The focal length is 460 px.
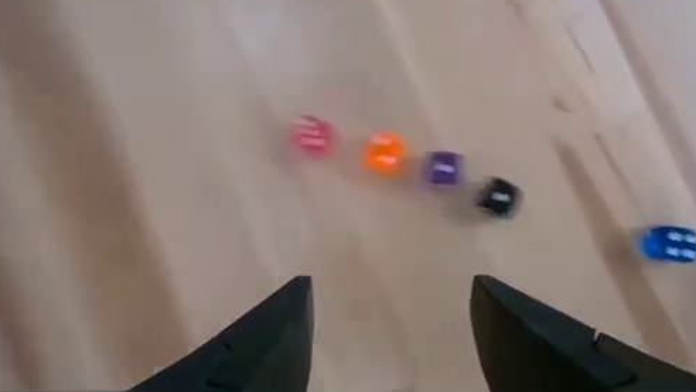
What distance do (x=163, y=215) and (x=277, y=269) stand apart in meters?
0.060

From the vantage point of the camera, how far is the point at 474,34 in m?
0.209

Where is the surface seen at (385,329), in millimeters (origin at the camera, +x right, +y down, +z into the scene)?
(16, 58, 199)

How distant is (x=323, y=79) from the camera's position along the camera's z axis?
215 millimetres

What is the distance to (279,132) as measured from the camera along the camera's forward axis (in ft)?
0.703

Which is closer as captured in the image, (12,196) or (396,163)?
(396,163)

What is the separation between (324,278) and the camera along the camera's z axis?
20.5 cm

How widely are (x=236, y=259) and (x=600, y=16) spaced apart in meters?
0.196

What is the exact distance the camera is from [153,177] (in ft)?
0.718

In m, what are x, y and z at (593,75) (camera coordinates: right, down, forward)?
(0.108, -0.053, 0.201)

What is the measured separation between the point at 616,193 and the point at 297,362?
0.169 metres

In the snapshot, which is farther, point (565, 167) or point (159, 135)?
point (159, 135)

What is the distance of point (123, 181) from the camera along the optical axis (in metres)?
0.220

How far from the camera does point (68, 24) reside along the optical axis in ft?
0.763

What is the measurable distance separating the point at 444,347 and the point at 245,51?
163mm

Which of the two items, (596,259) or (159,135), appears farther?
(159,135)

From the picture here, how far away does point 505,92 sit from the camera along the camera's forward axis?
204 mm

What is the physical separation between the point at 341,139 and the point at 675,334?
0.165 m

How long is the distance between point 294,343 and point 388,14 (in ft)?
0.569

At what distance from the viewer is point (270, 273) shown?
8.17 inches

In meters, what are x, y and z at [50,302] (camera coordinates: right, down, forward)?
(-0.142, 0.051, 0.218)
